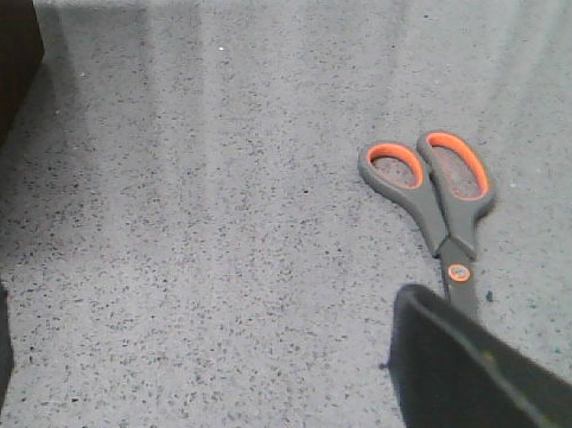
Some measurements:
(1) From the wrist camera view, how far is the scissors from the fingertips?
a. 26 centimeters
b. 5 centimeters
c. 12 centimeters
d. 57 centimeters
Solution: a. 26 centimeters
